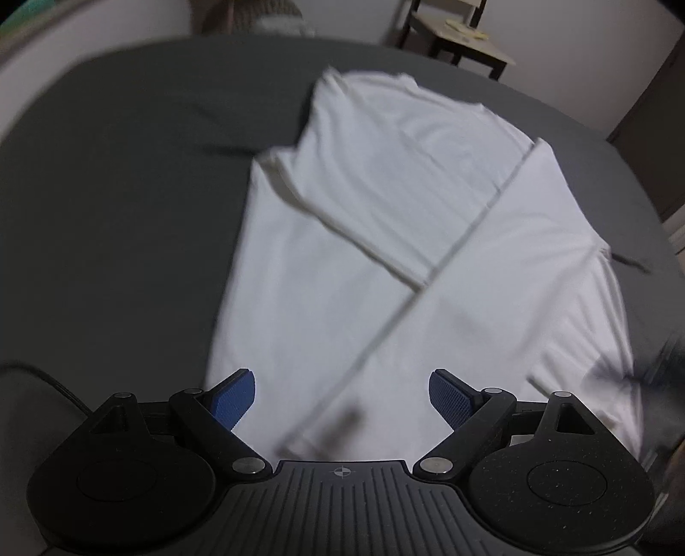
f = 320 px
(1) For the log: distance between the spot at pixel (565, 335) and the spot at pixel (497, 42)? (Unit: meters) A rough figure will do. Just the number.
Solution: 1.90
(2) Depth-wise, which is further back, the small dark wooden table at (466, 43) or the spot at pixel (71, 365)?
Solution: small dark wooden table at (466, 43)
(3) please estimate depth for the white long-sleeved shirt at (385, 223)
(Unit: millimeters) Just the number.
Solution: 276
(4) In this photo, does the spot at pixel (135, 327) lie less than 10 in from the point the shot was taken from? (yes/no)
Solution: yes
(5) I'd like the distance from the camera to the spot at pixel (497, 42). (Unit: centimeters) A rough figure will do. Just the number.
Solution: 126
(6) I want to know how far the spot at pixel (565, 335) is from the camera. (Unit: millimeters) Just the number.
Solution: 275
